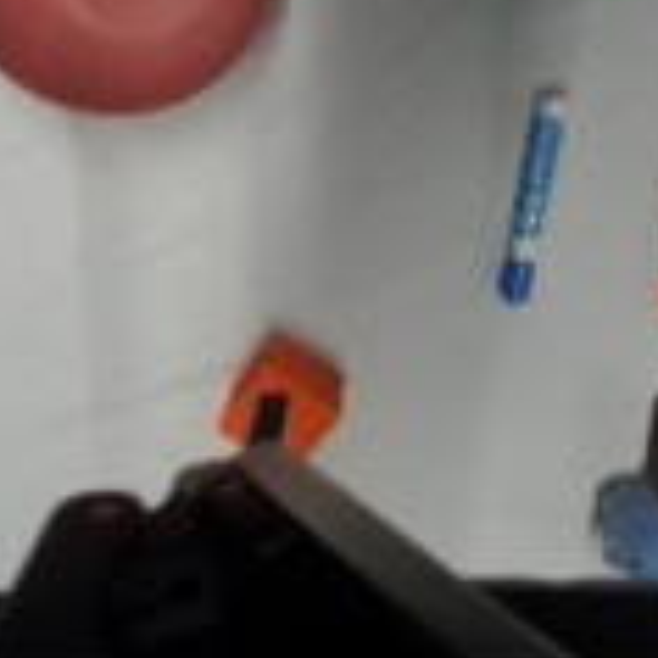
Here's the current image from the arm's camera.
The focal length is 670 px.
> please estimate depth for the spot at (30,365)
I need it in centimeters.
around 45cm
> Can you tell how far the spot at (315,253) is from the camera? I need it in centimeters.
around 42cm
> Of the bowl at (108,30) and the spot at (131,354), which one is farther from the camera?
the spot at (131,354)
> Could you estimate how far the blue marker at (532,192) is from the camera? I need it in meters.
around 0.39m
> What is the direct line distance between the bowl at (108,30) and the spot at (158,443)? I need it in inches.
around 10in
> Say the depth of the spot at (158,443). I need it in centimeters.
around 47cm
